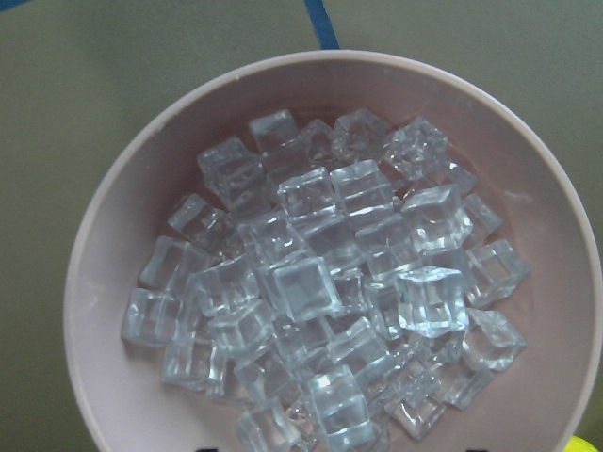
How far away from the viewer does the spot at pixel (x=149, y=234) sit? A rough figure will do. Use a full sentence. The scene depth at the spot at pixel (x=149, y=234) is 20 centimetres.
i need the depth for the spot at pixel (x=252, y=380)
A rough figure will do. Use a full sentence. The camera is separated from the spot at pixel (x=252, y=380) by 21 centimetres.
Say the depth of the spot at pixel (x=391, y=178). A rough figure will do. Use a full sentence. The range from the camera to the spot at pixel (x=391, y=178) is 20 centimetres.
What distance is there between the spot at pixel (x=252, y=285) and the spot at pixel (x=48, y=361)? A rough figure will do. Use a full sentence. A string stretched from the spot at pixel (x=252, y=285) to the spot at pixel (x=48, y=361) would measure 15 centimetres.
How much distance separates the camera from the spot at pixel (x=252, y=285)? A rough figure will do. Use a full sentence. The camera is separated from the spot at pixel (x=252, y=285) by 20 centimetres.
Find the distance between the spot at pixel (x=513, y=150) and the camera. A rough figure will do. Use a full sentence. Judging by eye, the spot at pixel (x=513, y=150) is 17 centimetres from the camera.
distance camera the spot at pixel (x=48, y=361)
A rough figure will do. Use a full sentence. In camera coordinates, the spot at pixel (x=48, y=361) has a depth of 26 centimetres.
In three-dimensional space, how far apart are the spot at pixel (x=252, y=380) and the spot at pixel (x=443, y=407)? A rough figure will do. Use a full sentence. The segment joining the spot at pixel (x=252, y=380) and the spot at pixel (x=443, y=407) has a length of 9 centimetres.
